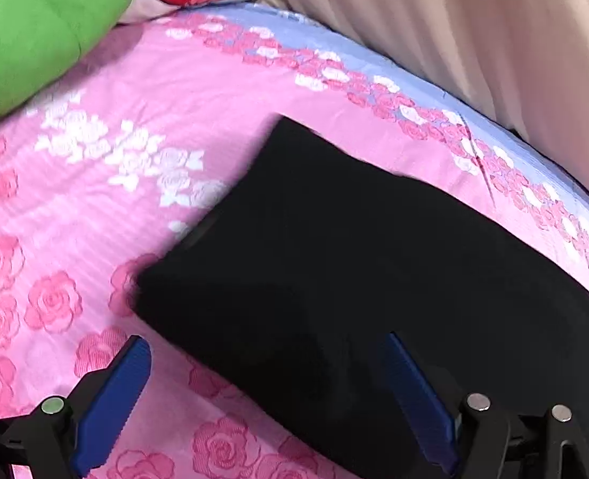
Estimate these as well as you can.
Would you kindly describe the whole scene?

A piece of black fabric lies on a pink sheet patterned with roses, which has a blue border along one side. Part of something green shows in the top left corner and beige fabric is at the top right. Two gripper fingers with blue pads are visible at the bottom.

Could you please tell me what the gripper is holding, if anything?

The gripper's jaws are open and it does not appear to be holding anything.

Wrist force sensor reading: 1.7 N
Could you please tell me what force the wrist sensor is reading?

1.7 N

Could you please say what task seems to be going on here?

The robot seems to be handling laundry, perhaps about to pick up or fold a piece of cloth.

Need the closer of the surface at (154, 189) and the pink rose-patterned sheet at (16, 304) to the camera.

Closer: the pink rose-patterned sheet at (16, 304)

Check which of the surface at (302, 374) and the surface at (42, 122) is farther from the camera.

The surface at (42, 122) is farther.

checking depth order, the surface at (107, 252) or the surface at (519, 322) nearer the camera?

The surface at (107, 252), by the look of it.

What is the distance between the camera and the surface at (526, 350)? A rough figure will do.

The depth is 19cm.

